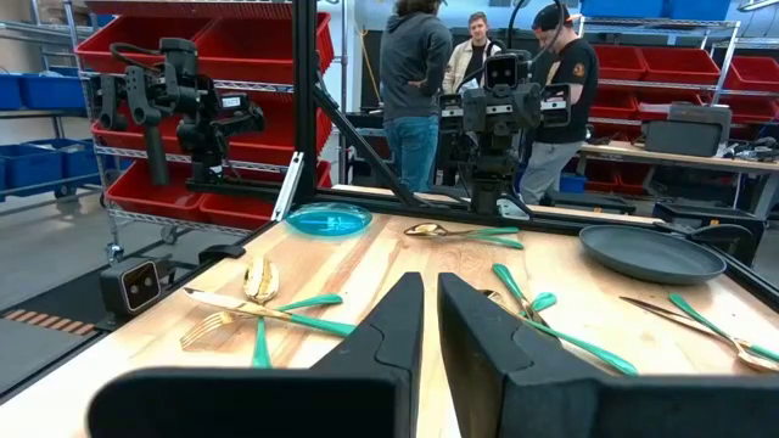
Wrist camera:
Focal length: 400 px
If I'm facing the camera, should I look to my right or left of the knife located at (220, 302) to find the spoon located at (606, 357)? left
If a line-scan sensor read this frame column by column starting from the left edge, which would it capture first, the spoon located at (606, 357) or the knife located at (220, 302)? the knife
